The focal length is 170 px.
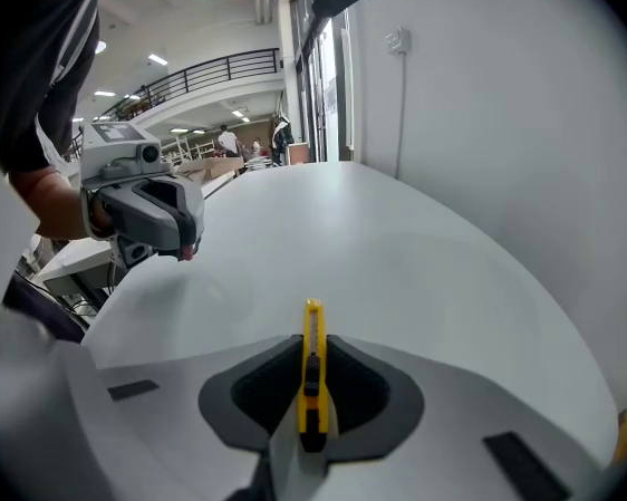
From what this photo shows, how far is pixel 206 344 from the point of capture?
127 millimetres

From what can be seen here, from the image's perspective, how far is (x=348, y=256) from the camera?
21.0 cm

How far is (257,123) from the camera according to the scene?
433.2 centimetres

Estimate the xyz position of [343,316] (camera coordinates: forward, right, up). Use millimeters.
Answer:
(145, 27, -59)

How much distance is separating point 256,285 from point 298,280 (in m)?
0.05

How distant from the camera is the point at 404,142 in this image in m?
0.50

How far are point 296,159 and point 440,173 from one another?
286.4cm

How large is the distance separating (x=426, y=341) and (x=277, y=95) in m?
5.40

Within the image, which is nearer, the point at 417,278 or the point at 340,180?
the point at 417,278

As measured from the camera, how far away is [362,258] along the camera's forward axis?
0.20m

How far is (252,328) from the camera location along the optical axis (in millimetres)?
140

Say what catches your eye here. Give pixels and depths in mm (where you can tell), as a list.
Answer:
- slim yellow plastic utility knife (310, 359)
- broad white table (422, 258): 194 mm

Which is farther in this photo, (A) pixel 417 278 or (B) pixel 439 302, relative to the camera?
(A) pixel 417 278

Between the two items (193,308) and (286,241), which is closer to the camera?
(193,308)

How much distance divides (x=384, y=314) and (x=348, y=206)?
0.792ft

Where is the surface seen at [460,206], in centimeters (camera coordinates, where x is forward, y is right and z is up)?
(35.9, 39.0, 11.5)

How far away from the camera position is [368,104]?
0.61m

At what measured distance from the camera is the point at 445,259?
0.19 metres
